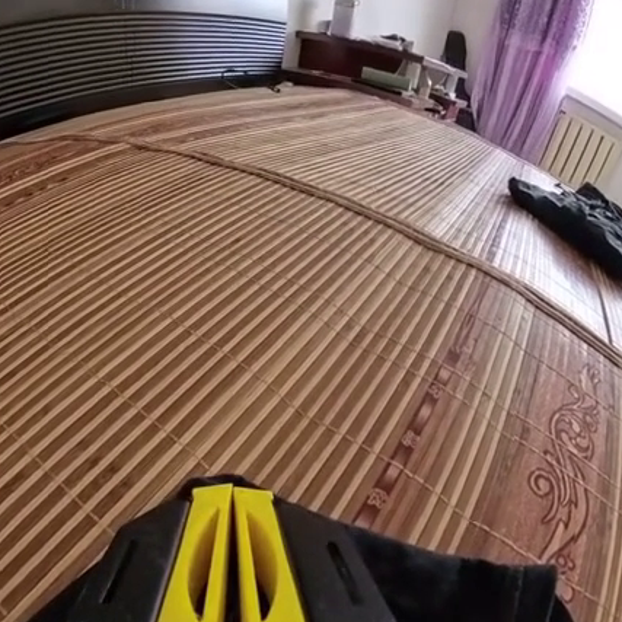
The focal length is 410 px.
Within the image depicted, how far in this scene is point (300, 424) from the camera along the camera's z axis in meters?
0.241

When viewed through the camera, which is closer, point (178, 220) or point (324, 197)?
point (178, 220)

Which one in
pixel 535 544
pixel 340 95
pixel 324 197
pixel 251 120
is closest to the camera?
pixel 535 544

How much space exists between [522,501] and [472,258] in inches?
11.86

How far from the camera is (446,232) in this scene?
51.7cm

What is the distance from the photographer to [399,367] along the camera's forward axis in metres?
0.299

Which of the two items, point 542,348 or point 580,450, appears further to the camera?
point 542,348

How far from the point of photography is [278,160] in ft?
2.003

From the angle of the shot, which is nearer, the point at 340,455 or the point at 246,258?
the point at 340,455

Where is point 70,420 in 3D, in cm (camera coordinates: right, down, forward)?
(-14.1, 5.8, 20.9)

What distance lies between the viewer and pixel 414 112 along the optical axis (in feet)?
4.594

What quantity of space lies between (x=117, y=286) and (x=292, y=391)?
170mm

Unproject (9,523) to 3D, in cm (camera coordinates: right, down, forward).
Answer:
(-15.3, 10.0, 15.0)

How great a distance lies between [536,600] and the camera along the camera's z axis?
0.158 m

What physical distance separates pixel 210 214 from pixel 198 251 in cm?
7.6

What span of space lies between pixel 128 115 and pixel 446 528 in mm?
925

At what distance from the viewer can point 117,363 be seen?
25.0 centimetres

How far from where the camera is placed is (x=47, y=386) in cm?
22.4

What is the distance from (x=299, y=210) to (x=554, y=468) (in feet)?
1.157

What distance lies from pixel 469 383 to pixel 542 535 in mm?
121

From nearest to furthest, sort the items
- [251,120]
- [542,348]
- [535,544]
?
[535,544]
[542,348]
[251,120]

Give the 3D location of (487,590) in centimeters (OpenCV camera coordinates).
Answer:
(9.4, 12.6, 16.2)

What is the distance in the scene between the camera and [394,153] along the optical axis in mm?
802
